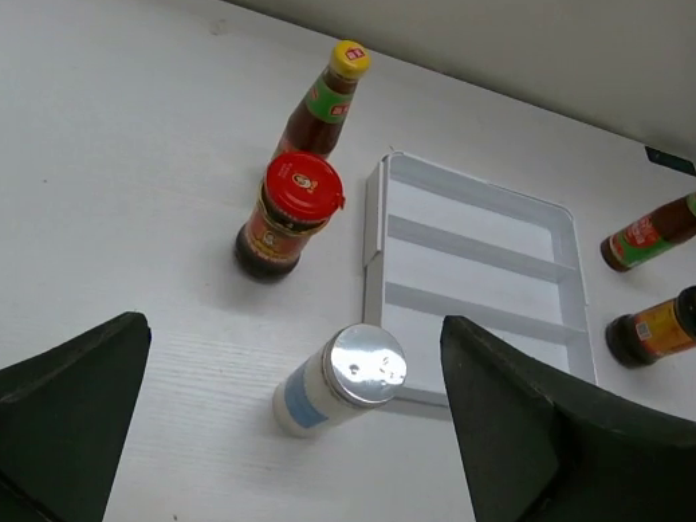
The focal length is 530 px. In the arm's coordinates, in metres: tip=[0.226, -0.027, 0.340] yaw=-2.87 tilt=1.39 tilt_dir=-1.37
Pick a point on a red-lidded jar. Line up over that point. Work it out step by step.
Red-lidded jar: pixel (301, 193)
Going straight down, the gripper lands at: (159, 469)
Error right in the image ≈ 0.069 m
Error up in the image ≈ 0.195 m
Image right, in the arm's axes = (cos(yaw), sin(yaw)) = (cos(-2.87), sin(-2.87)) = (-0.963, -0.268)
Image up, in the arm's axes = (-sin(yaw), cos(yaw)) = (0.268, -0.963)
Move = error right × image right + error up × image up = 0.069 × (-0.963, -0.268) + 0.195 × (0.268, -0.963) = (-0.014, -0.206) m
Goal = tip + move = (0.226, -0.027) + (-0.014, -0.206) = (0.212, -0.233) m
Distance to move = √((-0.014)² + (-0.206)²) = 0.206 m
Lined up already (within 0.02 m)? 0.206 ≥ 0.02, so no
